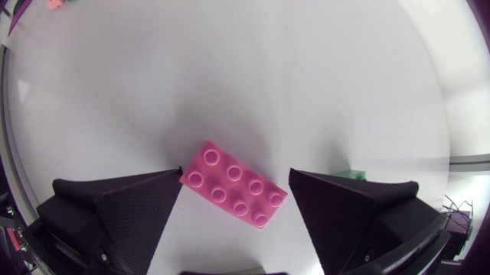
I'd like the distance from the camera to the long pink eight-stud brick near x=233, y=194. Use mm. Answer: I'd estimate 98 millimetres.
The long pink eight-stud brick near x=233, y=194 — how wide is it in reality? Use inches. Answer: Approximately 1.2 inches.
